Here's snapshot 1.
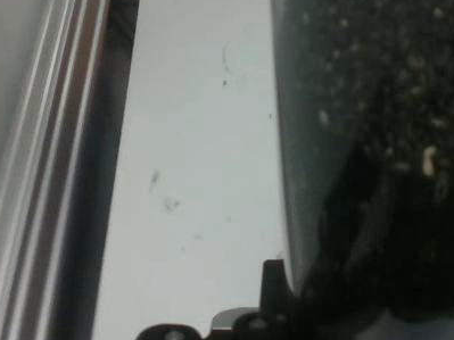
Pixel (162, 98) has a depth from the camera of 599 mm.
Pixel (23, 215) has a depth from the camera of 675 mm.
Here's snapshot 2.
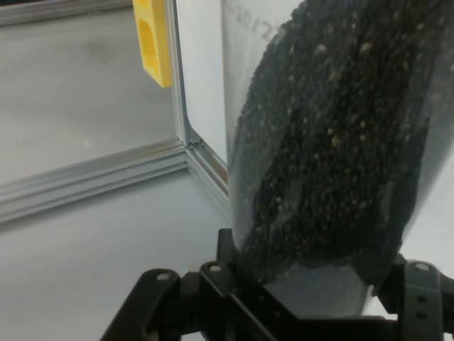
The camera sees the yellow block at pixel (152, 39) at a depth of 973 mm.
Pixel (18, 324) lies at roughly 684 mm from the camera.
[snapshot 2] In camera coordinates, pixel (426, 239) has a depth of 355 mm.
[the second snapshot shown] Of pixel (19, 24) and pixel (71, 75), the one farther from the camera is pixel (19, 24).
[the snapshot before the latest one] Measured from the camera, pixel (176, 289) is 462 mm away.
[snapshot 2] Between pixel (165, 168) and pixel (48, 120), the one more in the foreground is pixel (165, 168).
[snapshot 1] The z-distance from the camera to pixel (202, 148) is 532 mm.
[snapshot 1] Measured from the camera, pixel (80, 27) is 870 mm away.
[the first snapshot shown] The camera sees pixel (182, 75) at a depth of 602 mm.
